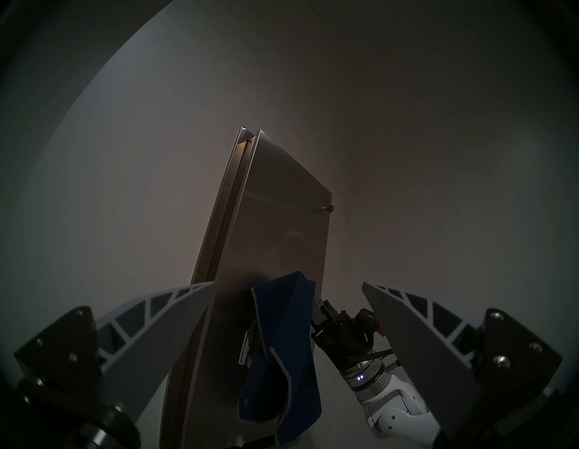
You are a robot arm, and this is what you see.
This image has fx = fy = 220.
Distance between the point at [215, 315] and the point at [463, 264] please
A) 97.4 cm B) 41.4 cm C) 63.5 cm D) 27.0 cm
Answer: C
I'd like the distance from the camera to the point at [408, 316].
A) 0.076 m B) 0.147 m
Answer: A
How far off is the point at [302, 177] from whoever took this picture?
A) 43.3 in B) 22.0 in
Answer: B
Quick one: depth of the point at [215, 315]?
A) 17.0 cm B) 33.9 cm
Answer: B
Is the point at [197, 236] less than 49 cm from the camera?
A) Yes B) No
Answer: A
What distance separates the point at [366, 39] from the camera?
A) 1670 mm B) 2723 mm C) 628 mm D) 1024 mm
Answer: D
